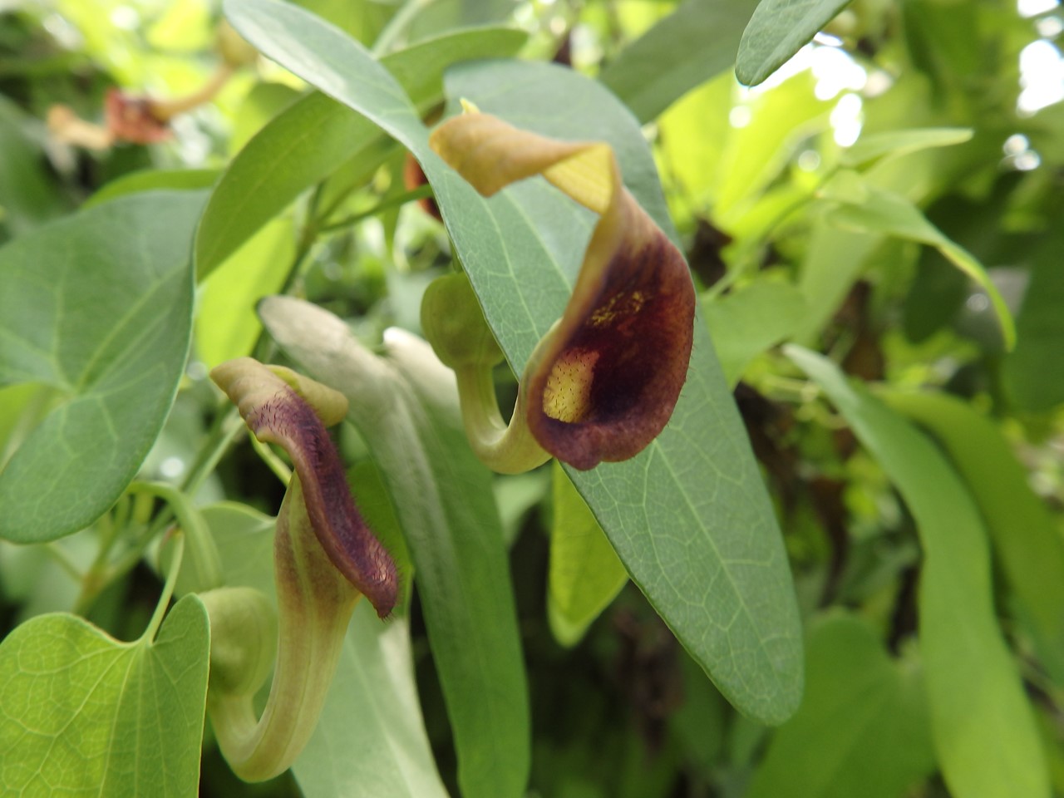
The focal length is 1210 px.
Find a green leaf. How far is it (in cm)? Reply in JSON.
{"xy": [323, 143], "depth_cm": 12.2}
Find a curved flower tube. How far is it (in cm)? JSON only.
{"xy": [301, 578], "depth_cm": 10.0}
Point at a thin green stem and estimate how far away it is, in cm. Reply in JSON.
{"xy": [380, 208], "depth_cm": 13.2}
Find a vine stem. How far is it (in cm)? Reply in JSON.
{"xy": [166, 591], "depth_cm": 11.1}
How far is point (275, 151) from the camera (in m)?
0.119
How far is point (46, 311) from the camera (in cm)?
13.3
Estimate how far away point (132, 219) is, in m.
0.139
